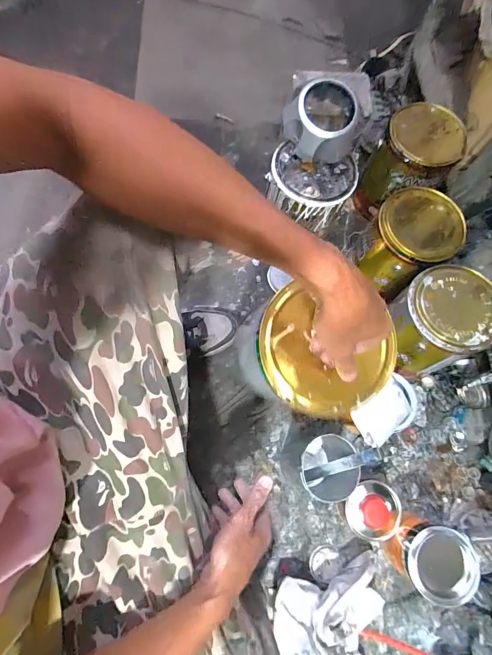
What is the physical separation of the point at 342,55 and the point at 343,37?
45 mm

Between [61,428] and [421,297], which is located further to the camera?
[421,297]

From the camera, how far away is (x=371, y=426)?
60.1 centimetres

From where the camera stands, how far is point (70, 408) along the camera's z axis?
355 millimetres

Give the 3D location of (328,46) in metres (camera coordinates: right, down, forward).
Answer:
(0.258, -0.876, 1.105)

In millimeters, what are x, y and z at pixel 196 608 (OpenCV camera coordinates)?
(-49, 281, 355)

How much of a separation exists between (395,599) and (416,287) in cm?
57.6

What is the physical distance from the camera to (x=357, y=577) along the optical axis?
2.030 feet

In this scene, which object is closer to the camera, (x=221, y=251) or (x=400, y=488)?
(x=221, y=251)

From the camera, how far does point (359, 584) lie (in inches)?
23.82

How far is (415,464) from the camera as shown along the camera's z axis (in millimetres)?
733

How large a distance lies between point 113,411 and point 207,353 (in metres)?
0.392

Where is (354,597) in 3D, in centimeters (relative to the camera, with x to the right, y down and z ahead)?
(18.2, 45.4, 59.5)

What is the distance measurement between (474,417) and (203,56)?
4.497 feet

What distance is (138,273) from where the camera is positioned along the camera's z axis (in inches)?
12.65

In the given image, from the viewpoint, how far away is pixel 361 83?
2.365 feet

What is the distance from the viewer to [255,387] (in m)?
0.742

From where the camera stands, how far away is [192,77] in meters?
1.261

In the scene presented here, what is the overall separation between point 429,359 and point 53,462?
2.053 ft

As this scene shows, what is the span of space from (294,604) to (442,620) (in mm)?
299

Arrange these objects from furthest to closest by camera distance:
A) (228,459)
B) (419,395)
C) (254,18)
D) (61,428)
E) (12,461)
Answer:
(254,18)
(419,395)
(228,459)
(61,428)
(12,461)

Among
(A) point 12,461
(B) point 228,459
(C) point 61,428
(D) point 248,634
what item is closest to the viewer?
(A) point 12,461

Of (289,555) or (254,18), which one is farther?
(254,18)
